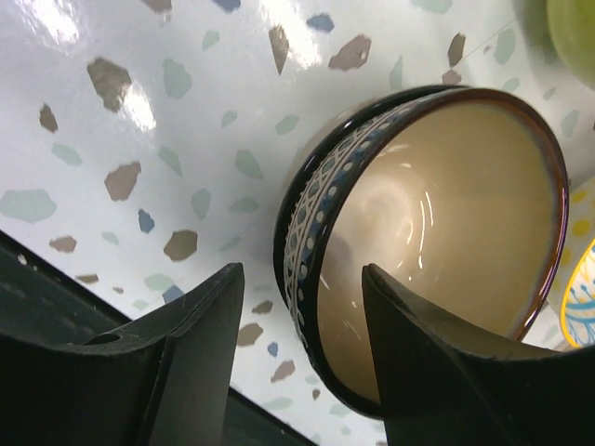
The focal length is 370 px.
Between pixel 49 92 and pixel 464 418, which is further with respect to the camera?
pixel 49 92

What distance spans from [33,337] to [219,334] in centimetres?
13.4

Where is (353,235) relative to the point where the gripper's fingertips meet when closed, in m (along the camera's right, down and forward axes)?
(0.025, -0.015, 0.029)

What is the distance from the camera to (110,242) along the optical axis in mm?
172

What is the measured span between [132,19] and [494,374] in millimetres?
160

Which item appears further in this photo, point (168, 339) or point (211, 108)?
point (211, 108)

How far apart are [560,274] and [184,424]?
0.629 ft

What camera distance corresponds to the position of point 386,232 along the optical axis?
0.180m

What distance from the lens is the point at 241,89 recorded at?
15.6 centimetres

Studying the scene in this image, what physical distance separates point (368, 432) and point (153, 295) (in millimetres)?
208

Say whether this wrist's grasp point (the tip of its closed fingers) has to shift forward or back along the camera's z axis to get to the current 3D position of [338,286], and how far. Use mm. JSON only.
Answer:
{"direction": "forward", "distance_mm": 25}

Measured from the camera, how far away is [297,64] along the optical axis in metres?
0.157

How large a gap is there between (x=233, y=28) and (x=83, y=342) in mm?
170

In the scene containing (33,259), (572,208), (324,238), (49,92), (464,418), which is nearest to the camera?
(464,418)

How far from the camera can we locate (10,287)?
167 millimetres

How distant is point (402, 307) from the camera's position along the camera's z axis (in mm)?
96

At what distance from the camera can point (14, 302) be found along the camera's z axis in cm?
17.1

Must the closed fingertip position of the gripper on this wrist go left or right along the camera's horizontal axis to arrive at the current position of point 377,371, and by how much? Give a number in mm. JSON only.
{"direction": "right", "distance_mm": 25}

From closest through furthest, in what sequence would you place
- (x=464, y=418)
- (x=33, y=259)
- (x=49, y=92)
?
(x=464, y=418) → (x=49, y=92) → (x=33, y=259)

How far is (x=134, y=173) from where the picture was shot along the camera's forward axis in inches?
6.35

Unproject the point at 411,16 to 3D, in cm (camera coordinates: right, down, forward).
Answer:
(4.7, -9.3, 15.9)

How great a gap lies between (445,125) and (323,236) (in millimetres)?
73

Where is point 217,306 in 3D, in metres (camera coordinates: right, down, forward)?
(-0.025, 0.022, 0.105)

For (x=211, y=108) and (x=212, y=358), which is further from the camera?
(x=211, y=108)

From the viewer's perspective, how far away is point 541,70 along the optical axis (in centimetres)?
18.5

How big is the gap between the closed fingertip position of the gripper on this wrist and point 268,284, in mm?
59

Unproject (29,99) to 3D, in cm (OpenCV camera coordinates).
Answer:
(-10.7, -5.0, 14.0)
